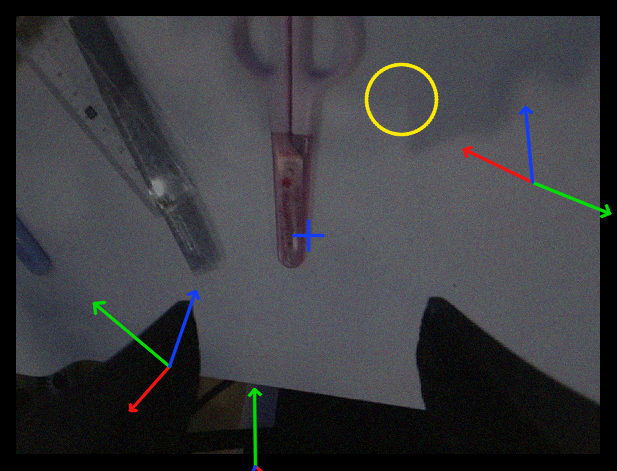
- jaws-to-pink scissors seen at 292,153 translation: left: 0.4cm, then up: 1.7cm, then forward: 9.5cm
